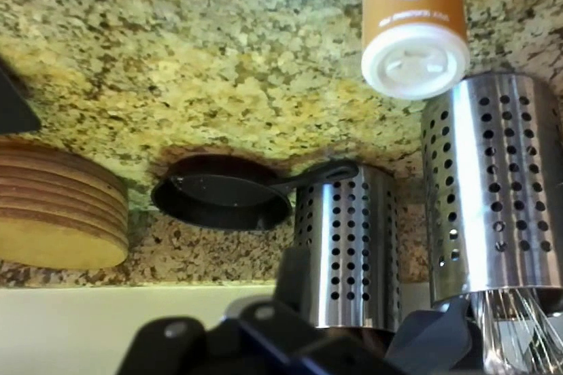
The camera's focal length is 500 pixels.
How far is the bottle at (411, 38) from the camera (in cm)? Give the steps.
True size ≈ 4.7 cm
Edge pixels: (362, 38), (466, 38)
Apparent size = 466 - 362 = 104 px
Depth = focal length * true size / apparent size = 500 * 4.7 / 104 = 22.6 cm
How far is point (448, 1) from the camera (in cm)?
22.0
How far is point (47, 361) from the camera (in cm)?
63.2
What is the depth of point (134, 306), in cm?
64.8
